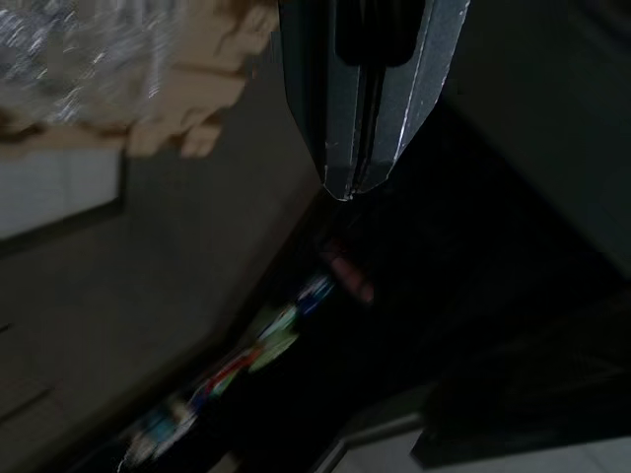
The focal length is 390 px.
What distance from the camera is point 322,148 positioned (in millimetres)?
81

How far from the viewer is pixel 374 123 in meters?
0.074

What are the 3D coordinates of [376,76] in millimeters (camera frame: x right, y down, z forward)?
(10, -28, 66)

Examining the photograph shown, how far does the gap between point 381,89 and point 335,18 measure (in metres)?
0.014

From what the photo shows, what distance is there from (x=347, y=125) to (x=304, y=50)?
16mm

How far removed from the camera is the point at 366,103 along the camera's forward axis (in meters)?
0.071

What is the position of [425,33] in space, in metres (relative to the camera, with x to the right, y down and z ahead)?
(0.017, -0.033, 0.061)

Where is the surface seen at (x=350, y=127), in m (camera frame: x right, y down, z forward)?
(0.007, -0.022, 0.075)

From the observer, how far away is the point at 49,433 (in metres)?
0.878

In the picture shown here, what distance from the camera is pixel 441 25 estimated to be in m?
0.061

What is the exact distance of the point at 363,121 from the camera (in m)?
0.074

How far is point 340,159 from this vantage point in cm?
8.2

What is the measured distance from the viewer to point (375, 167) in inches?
3.33

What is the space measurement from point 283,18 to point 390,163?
0.121ft

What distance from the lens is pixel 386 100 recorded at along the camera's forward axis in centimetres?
6.9

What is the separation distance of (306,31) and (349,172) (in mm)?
32
